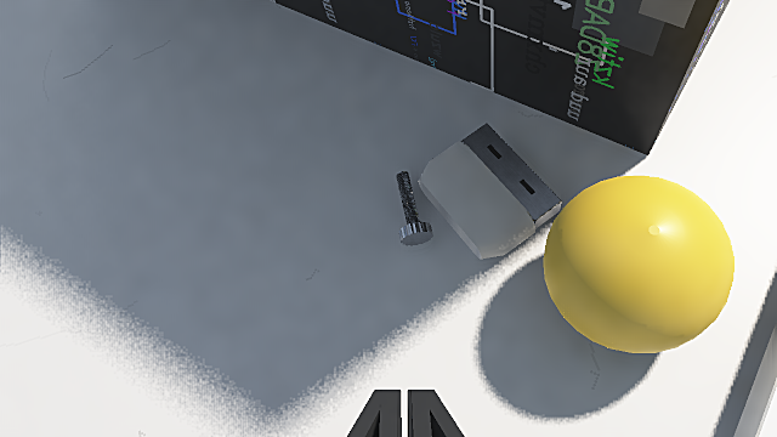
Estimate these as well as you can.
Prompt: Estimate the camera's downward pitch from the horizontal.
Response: 65 deg

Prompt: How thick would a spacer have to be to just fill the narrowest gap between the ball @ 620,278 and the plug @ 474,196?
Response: 0.8 cm

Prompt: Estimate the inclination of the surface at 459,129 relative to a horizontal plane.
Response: 0 deg

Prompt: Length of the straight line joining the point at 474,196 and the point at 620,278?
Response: 5.5 cm

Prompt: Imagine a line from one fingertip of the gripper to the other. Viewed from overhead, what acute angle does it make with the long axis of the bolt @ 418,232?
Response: 79 deg

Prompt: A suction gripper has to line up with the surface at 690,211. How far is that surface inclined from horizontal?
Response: 29 deg

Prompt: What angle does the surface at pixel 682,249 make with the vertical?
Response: 69 deg

